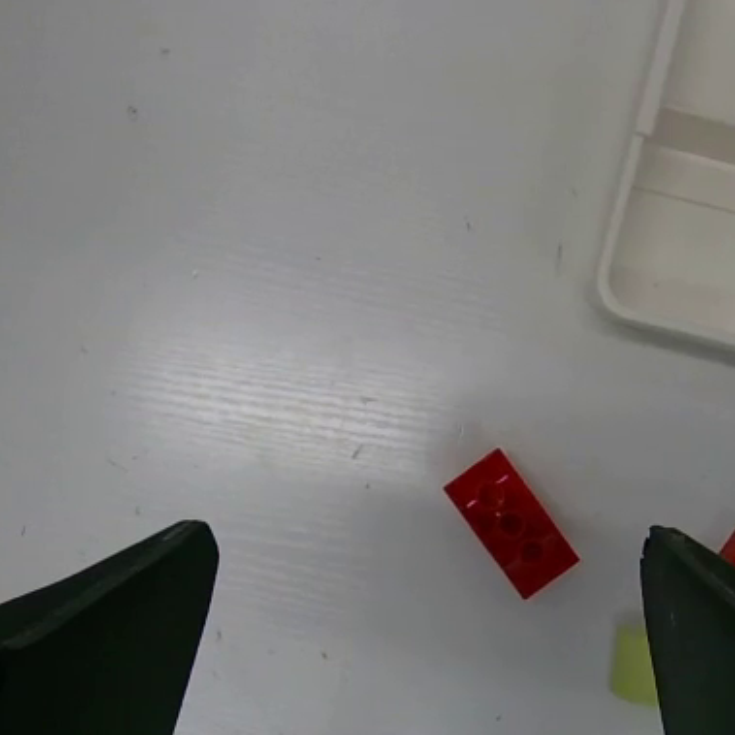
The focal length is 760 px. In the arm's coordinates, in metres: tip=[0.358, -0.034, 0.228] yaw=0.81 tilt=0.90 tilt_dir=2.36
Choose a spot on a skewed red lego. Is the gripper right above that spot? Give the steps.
Skewed red lego: pixel (507, 522)
Spot straight below the gripper: (425, 498)
Offset right in the image ≈ 0.037 m
Offset up in the image ≈ -0.010 m
Image right, in the arm's axes = (cos(yaw), sin(yaw)) = (cos(0.81), sin(0.81)) = (0.689, 0.724)
Image up, in the arm's axes = (-sin(yaw), cos(yaw)) = (-0.724, 0.689)
Move = offset right × image right + offset up × image up = 0.037 × (0.689, 0.724) + (-0.010) × (-0.724, 0.689) = (0.033, 0.020) m
New position = tip + move = (0.358, -0.034) + (0.033, 0.020) = (0.391, -0.014) m
Length of the move = √(0.033² + 0.020²) = 0.039 m
Lined up (within 0.02 m)? 0.039 ≥ 0.02, so no
